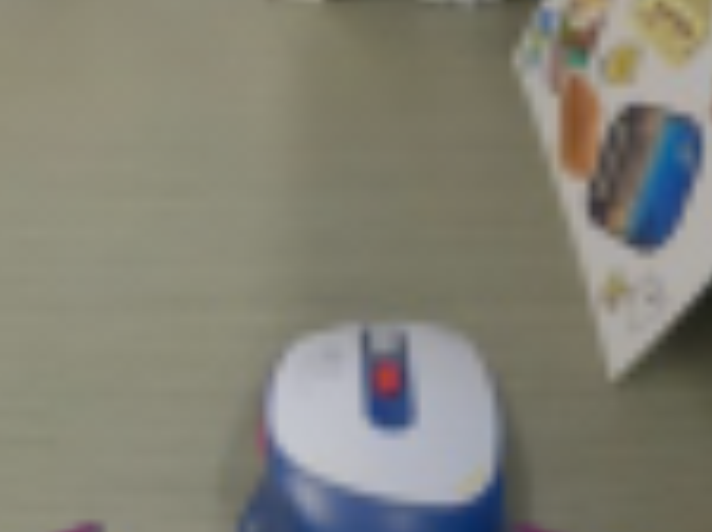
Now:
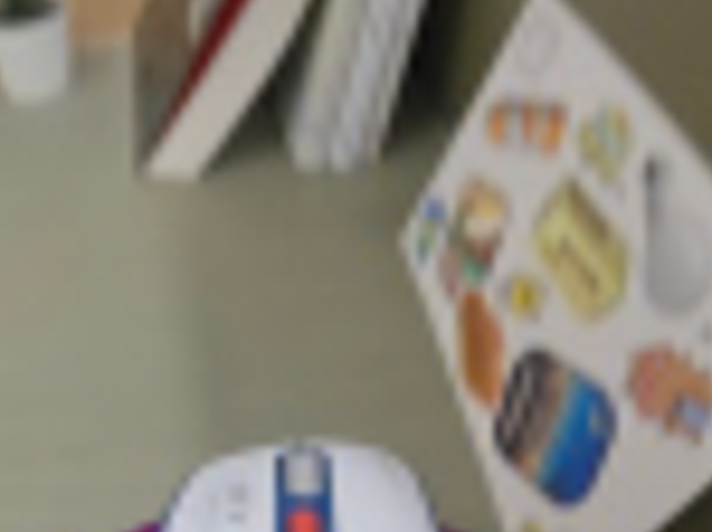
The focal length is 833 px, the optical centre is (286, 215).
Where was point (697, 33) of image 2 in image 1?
out of view
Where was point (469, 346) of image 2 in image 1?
[569, 128]
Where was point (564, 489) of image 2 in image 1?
[651, 234]
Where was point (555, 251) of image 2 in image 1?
[651, 14]
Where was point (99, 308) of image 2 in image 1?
[211, 87]
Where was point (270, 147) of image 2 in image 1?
out of view
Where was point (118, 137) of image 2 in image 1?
out of view
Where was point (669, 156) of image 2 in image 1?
out of view
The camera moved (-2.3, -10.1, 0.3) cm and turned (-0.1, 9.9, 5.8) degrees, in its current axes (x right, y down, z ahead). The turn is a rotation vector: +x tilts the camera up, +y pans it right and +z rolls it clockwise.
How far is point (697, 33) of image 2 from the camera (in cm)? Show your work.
In image 1: out of view, so can't triangulate
Estimated depth ~ 23.2 cm
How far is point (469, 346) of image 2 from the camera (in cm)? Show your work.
In image 1: (569, 128)
Lens distortion: too large to triangulate
Estimated depth ~ 34.4 cm
